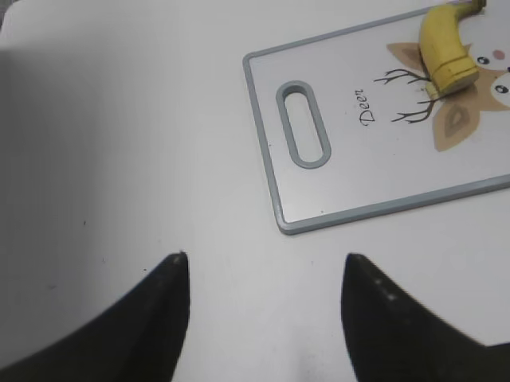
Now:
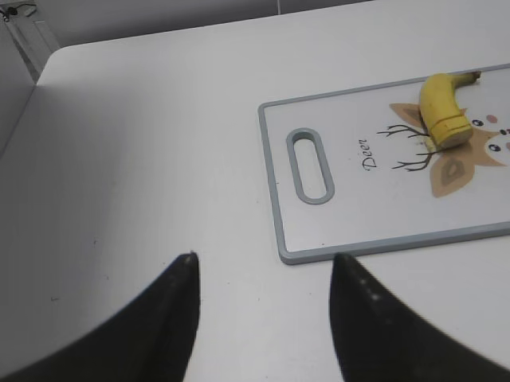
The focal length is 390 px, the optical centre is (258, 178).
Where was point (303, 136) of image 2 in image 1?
[294, 90]
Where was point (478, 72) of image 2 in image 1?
[483, 1]
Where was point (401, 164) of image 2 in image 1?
[401, 115]
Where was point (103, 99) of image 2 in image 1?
[71, 61]
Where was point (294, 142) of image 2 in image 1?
[284, 97]
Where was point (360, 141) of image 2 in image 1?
[356, 91]
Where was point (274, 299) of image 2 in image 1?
[275, 272]
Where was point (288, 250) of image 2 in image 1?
[287, 220]
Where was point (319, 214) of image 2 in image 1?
[316, 178]
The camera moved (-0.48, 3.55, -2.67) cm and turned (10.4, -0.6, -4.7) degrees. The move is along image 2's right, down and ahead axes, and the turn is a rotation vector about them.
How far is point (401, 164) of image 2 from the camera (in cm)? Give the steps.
In image 1: (401, 115)
Lens distortion: small
Without the rotation = (401, 115) rotated by (-10.4, 0.6, 4.7) degrees = (406, 198)
Shift in y = 198 - 164 = 34 px
Pixels from centre = 198 - 178 = 20 px
Depth = (focal length × move down - pixels from centre × move ahead) / shift = (390 × 3.55 - 20 × (-2.67)) / 34 = (1384.5 - (-53.4)) / 34 = 1437.9 / 34 = 42.3 cm
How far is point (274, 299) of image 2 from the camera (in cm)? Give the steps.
In image 1: (275, 272)
Lens distortion: small
Without the rotation = (275, 272) rotated by (-10.4, 0.6, 4.7) degrees = (269, 353)
Shift in y = 353 - 299 = 54 px
Pixels from centre = 353 - 178 = 175 px
Depth = (focal length × move down - pixels from centre × move ahead) / shift = (390 × 3.55 - 175 × (-2.67)) / 54 = (1384.5 - (-467.25)) / 54 = 1851.75 / 54 = 34.3 cm
